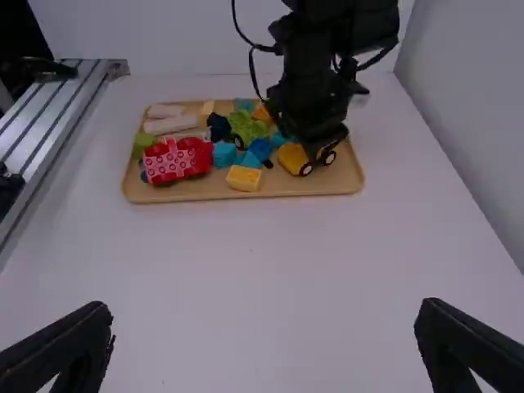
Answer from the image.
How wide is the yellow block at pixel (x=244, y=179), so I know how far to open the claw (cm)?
It measures about 5.1 centimetres.
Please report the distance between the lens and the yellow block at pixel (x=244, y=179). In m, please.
The depth is 0.483 metres.
